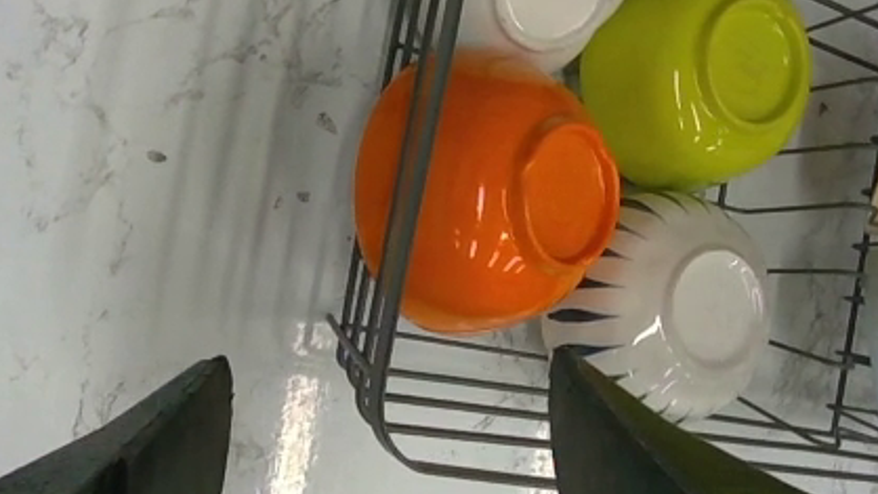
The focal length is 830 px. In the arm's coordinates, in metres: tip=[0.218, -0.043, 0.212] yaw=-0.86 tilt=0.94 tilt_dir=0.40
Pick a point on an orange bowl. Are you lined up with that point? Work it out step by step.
Orange bowl: at (521, 181)
Spot straight below the gripper: (200, 311)
Offset right in the picture ≈ 0.092 m
Offset up in the picture ≈ 0.047 m
Picture right, in the arm's axes = (cos(yaw), sin(yaw)) = (cos(-0.86), sin(-0.86)) = (0.652, -0.758)
Picture up, in the arm's axes = (-sin(yaw), cos(yaw)) = (0.758, 0.652)
Move = offset right * picture right + offset up * picture up = 0.092 * (0.652, -0.758) + 0.047 * (0.758, 0.652) = (0.096, -0.039) m
Target = tip + move = (0.218, -0.043) + (0.096, -0.039) = (0.314, -0.082) m
Length of the move = sqrt(0.096^2 + (-0.039)^2) = 0.104 m
Lined up (within 0.02 m)? 0.104 >= 0.02, so no
